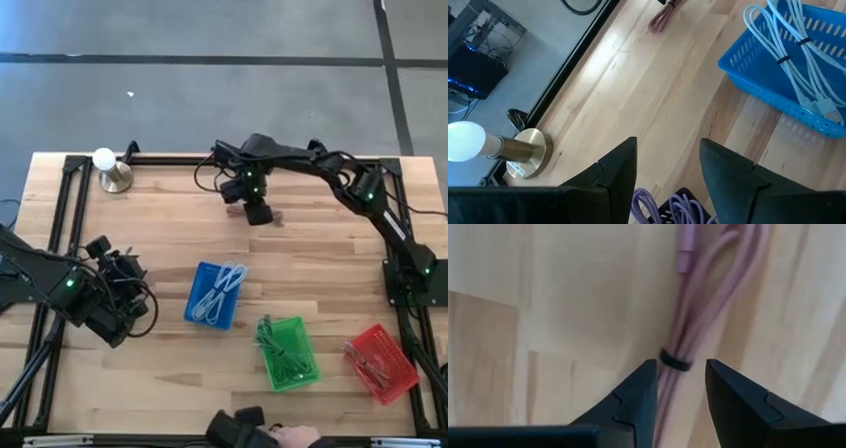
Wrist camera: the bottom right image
The depth of the point at column 493, row 266 is twelve centimetres.
The point at column 543, row 385 sits fourteen centimetres from the camera.
The point at column 751, row 331 sits eleven centimetres from the camera.
Measured from the camera, the point at column 665, row 288 is eleven centimetres away.
The distance from the camera to the point at column 828, row 377 is twelve centimetres.
The point at column 517, row 295 has a depth from the camera of thirteen centimetres.
The estimated depth of the point at column 815, row 387 from the camera is twelve centimetres.
